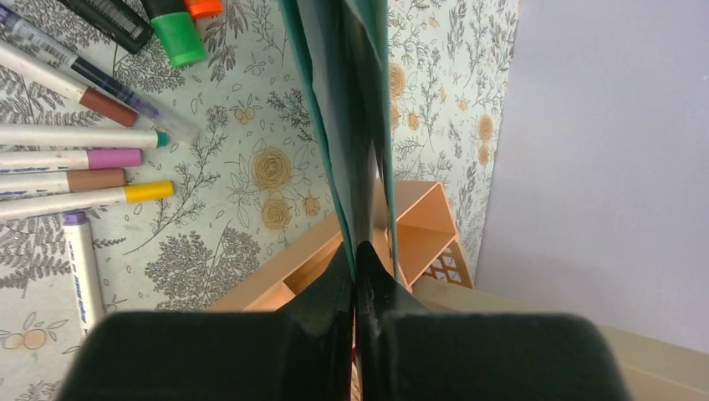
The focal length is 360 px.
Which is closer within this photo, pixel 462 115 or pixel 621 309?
pixel 621 309

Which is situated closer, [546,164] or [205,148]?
[205,148]

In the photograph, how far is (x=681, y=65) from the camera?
0.407 metres

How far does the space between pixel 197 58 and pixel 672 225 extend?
0.497 metres

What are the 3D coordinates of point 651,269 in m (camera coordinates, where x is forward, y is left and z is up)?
(0.400, -0.329, -0.073)

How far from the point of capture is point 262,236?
322mm

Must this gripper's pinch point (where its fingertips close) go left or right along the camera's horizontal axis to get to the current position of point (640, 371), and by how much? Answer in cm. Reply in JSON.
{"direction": "right", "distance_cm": 16.7}

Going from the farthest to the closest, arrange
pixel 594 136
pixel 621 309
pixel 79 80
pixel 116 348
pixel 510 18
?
1. pixel 510 18
2. pixel 594 136
3. pixel 621 309
4. pixel 79 80
5. pixel 116 348

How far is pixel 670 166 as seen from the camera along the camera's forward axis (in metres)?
0.401

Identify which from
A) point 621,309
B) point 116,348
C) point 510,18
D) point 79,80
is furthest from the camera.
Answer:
point 510,18

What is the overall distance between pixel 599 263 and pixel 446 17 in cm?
36.2

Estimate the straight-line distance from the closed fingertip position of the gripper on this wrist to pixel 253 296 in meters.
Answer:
0.166

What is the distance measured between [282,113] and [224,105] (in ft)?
0.171

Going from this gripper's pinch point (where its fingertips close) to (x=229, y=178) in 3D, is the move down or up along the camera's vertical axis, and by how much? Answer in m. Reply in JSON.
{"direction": "up", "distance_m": 0.040}

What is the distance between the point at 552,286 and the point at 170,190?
0.465 m

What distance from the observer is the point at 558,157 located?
1.623 ft

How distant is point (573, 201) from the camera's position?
472 mm

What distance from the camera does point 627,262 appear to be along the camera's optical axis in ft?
1.370

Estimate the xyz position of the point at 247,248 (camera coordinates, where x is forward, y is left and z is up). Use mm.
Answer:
(315, 97, -38)

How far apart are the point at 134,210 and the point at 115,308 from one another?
0.232 feet

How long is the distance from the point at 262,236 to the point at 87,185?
135mm

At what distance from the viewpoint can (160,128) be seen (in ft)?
0.861

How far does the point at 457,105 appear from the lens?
492mm

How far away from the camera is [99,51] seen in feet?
0.776

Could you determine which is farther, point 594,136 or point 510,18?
point 510,18

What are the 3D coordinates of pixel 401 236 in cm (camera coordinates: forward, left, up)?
(38.5, -4.7, -3.3)

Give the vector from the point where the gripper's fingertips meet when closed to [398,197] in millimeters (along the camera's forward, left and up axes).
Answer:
(189, -39, 25)
